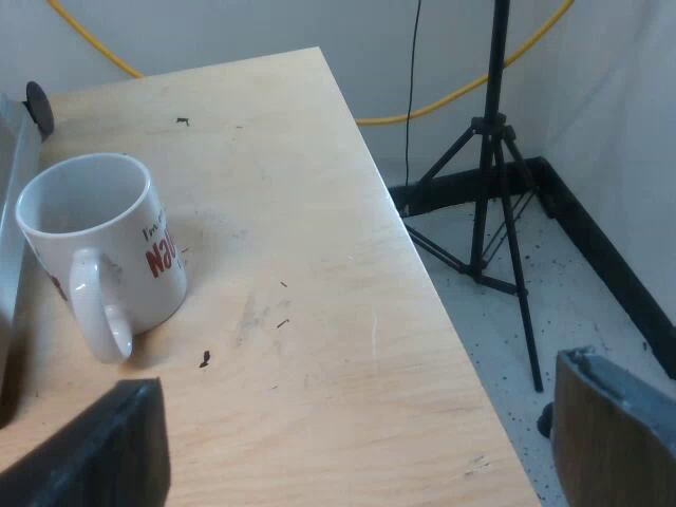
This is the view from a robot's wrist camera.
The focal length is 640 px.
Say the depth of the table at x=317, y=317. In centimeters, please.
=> 44.1 centimeters
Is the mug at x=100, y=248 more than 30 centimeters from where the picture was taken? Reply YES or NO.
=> YES
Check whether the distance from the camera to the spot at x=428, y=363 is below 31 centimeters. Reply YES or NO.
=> NO
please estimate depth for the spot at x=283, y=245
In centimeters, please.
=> 49.6 centimeters
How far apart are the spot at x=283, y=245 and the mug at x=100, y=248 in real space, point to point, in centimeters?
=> 14.9 centimeters
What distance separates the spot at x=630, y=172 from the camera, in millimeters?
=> 1307 millimeters
